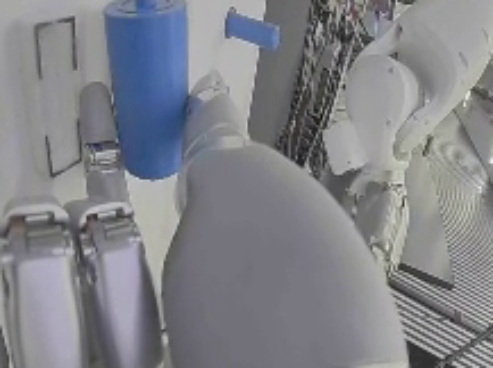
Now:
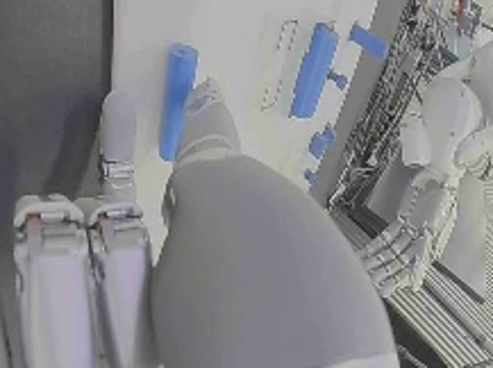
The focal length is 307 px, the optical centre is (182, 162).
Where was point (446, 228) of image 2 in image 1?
[399, 233]
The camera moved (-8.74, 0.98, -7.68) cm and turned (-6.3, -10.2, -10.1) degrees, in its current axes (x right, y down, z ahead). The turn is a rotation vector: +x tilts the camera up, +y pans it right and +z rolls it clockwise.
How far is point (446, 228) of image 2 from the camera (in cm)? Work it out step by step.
In image 1: (399, 233)
Lens distortion: too large to triangulate
Depth ≈ 35.0 cm
